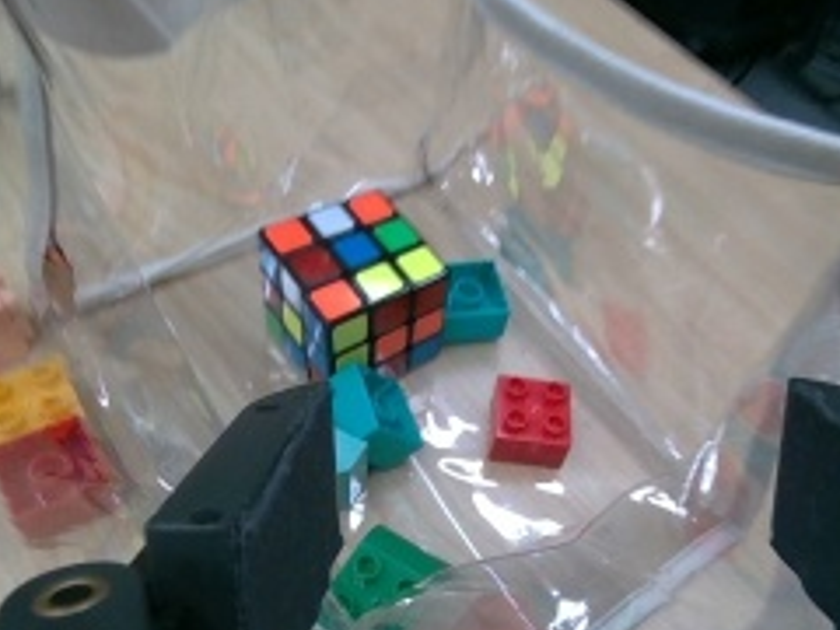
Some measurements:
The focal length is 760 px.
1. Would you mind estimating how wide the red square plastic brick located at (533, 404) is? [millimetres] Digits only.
34
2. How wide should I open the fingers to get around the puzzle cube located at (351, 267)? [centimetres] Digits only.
7.4
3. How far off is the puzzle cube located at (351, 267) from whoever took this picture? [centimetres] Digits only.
29.2
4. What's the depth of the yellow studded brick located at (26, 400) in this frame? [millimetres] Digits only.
278
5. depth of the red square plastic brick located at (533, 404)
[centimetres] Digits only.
31.9
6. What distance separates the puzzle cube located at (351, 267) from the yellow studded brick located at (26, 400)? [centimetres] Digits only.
12.9
